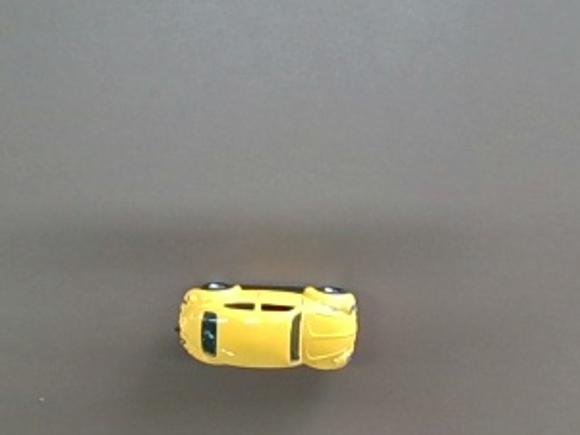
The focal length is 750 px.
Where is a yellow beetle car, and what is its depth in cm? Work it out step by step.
Location: (232, 325)
Endpoints: (178, 323), (356, 329)
Size in the image = √((356 - 178)² + (329 - 323)²) = 178 px
Real size ≈ 10.3 cm
Distance = focal length × real size / size in the image = 750 × 10.3 / 178 = 43.4 cm
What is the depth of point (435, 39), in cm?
43.6
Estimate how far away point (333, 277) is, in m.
0.459
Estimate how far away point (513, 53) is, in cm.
43.8
